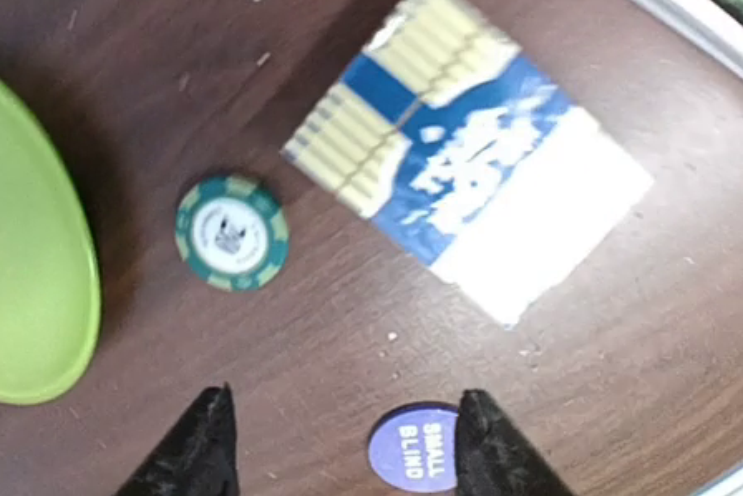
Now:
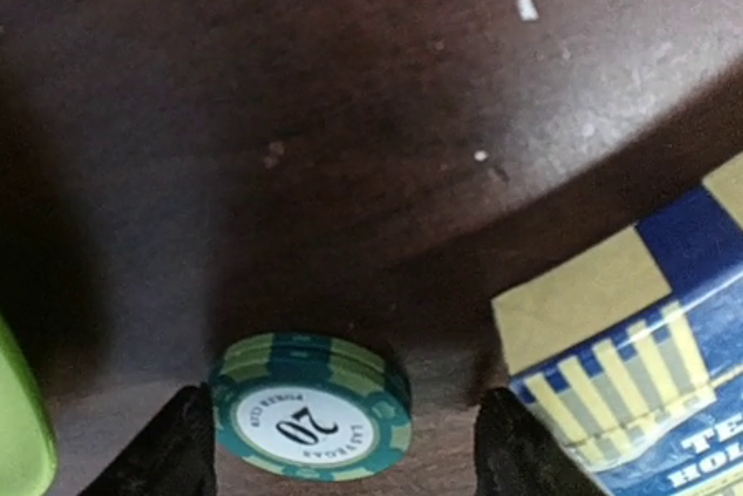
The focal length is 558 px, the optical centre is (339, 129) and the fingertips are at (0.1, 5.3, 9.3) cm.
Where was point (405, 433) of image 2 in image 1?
[280, 221]
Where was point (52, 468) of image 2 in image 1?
[99, 310]
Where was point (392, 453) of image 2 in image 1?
[280, 244]
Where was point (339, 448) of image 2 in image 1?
[251, 251]
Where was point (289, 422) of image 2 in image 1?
[220, 235]
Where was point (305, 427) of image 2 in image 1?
[229, 235]
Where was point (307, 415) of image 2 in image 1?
[227, 224]
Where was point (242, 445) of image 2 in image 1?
[203, 267]
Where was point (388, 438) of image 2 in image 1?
[272, 230]
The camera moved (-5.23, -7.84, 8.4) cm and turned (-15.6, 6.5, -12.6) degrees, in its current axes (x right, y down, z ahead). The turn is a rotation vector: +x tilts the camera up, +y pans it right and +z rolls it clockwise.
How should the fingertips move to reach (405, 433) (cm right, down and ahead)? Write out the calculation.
Same point in image 1: (280, 221)
Lens distortion: too large to triangulate
Estimated depth: about 9.0 cm
Right of the camera: about 1.2 cm
Down from the camera: about 5.5 cm
From the fingertips = (right, down, depth) - fingertips = (1.2, 5.5, 9.0) - (0.1, 5.3, 9.3) = (1.1, 0.2, -0.3) cm
Would closing now pinch that exact spot? yes
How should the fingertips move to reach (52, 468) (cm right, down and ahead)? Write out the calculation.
Same point in image 1: (99, 310)
Lens distortion: too large to triangulate
Estimated depth: about 9.2 cm
Right of the camera: about -6.1 cm
Down from the camera: about 7.1 cm
From the fingertips = (right, down, depth) - fingertips = (-6.1, 7.1, 9.2) - (0.1, 5.3, 9.3) = (-6.2, 1.8, -0.1) cm
Would closing now pinch that exact spot? no
